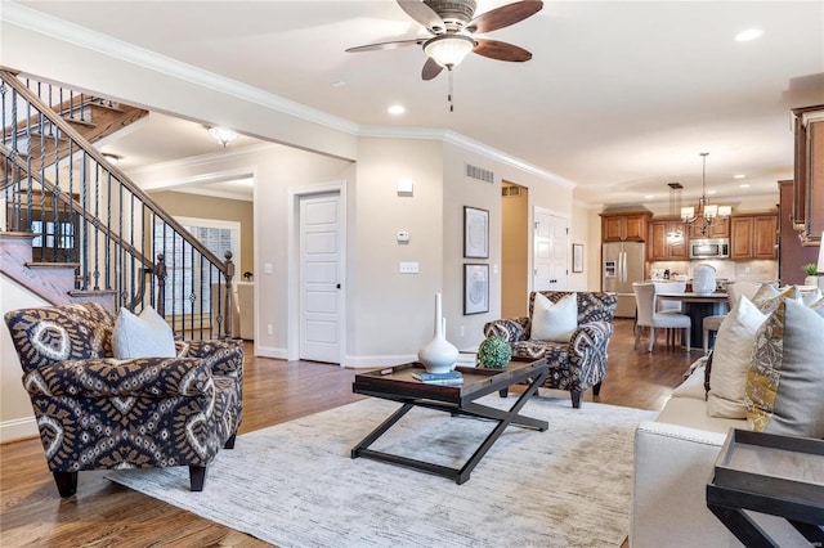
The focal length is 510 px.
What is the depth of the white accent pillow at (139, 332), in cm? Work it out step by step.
Endpoints: (111, 343), (175, 344)
Actual size ≈ 31.7 cm
Size in pixels = √((175 - 111)² + (344 - 343)²) = 64 px
Depth = focal length × actual size / size in pixels = 510 × 31.7 / 64 = 252.6 cm
